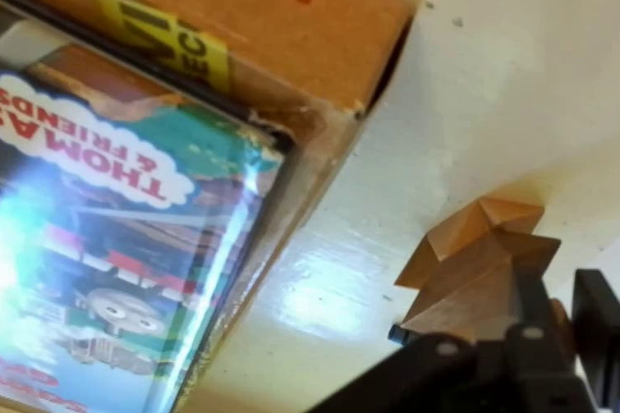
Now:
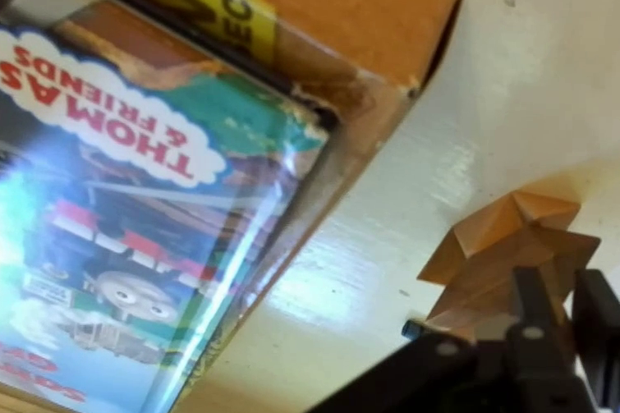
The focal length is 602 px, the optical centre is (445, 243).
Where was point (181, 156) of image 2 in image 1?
[153, 180]
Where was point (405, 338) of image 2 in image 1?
[392, 341]
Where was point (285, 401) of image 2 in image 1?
[282, 406]
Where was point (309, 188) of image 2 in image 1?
[277, 204]
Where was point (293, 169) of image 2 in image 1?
[255, 188]
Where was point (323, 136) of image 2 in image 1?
[279, 158]
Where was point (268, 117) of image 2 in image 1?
[227, 143]
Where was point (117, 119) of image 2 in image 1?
[92, 149]
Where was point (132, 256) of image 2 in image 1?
[118, 274]
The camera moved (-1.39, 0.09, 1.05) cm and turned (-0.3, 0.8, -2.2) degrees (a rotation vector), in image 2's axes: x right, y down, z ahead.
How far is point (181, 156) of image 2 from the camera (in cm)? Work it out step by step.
Same point in image 1: (153, 180)
Lens distortion: small
Corrected for the turn = (153, 180) rotated by (0.3, -0.8, 2.2) degrees = (145, 165)
Shift in x = 145 − 181 = -36 px
Pixels from centre = 145 − 445 = -300 px
Depth = (focal length × move right − pixels from centre × move ahead) ÷ shift = (602 × (-1.39) − (-300) × 1.05) ÷ (-36) = (-836.78 − (-315)) ÷ (-36) = -521.78 ÷ (-36) = 14.5 cm
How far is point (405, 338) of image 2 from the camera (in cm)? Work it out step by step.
Same point in image 1: (392, 341)
Lens distortion: small
Corrected for the turn = (392, 341) rotated by (0.3, -0.8, 2.2) degrees = (380, 336)
Shift in x = 380 − 405 = -25 px
Pixels from centre = 380 − 445 = -65 px
Depth = (focal length × move right − pixels from centre × move ahead) ÷ shift = (602 × (-1.39) − (-65) × 1.05) ÷ (-25) = (-836.78 − (-68.25)) ÷ (-25) = -768.53 ÷ (-25) = 30.7 cm
